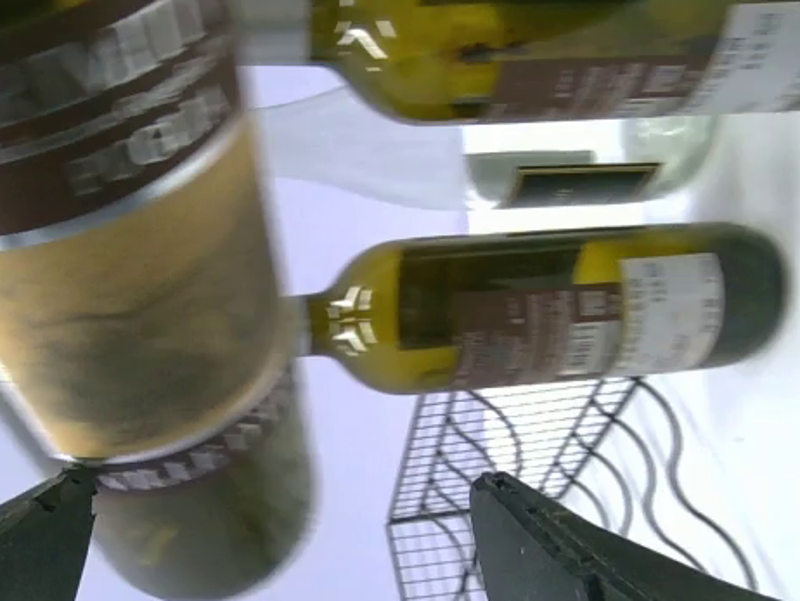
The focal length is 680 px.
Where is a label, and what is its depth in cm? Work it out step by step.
Pixel: (674, 291)
Edges: (666, 257), (666, 371)
Span in pixels = 371 - 257 = 114 px
Real span ~ 5.6 cm
Distance from the camera = focal length * real span / span in pixels = 680 * 5.6 / 114 = 33.4 cm
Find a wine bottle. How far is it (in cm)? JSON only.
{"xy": [328, 139], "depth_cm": 35.7}
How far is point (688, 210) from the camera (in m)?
0.378
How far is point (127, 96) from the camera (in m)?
0.092
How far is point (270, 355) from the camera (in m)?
0.144
